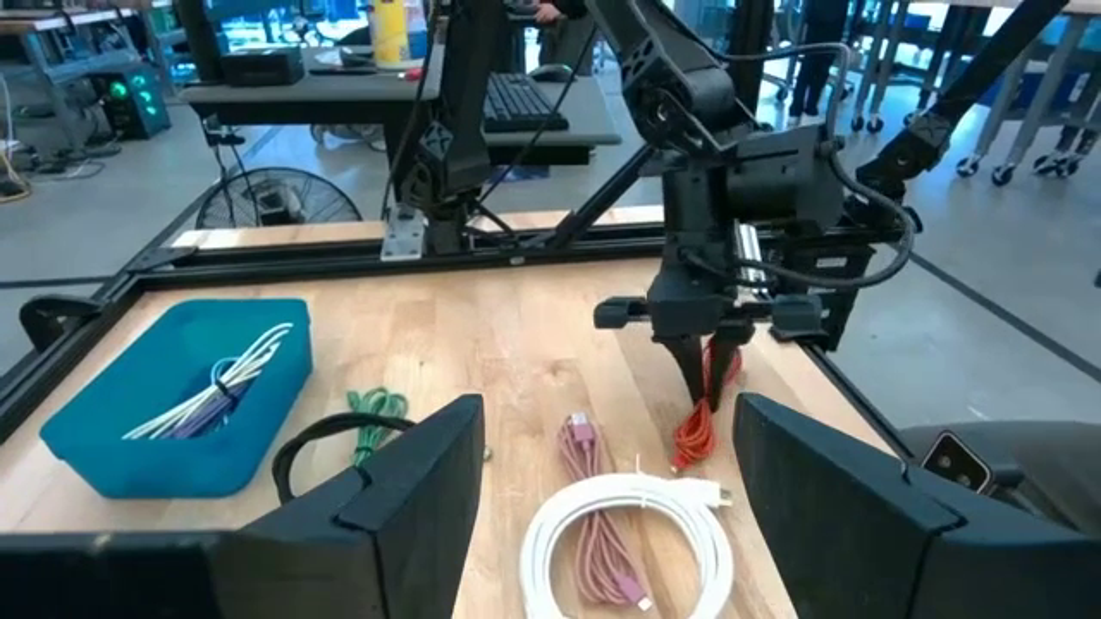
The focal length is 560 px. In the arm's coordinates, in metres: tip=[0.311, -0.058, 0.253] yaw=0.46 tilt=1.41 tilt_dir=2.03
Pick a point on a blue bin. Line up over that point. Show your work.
Blue bin: at (200, 466)
Going straight down, the gripper lands: below the picture
Gap right in the picture ≈ -0.257 m
Gap up in the picture ≈ 0.199 m
Picture right, in the arm's axes = (cos(yaw), sin(yaw)) = (cos(0.46), sin(0.46)) = (0.896, 0.444)
Picture up, in the arm's axes = (-sin(yaw), cos(yaw)) = (-0.444, 0.896)
Move = gap right × picture right + gap up × picture up = -0.257 × (0.896, 0.444) + 0.199 × (-0.444, 0.896) = (-0.319, 0.064) m
Target = tip + move = (0.311, -0.058) + (-0.319, 0.064) = (-0.008, 0.006) m
Length of the move = √((-0.319)² + 0.064²) = 0.325 m
Lined up before the move (within 0.02 m)? 0.325 ≥ 0.02, so no
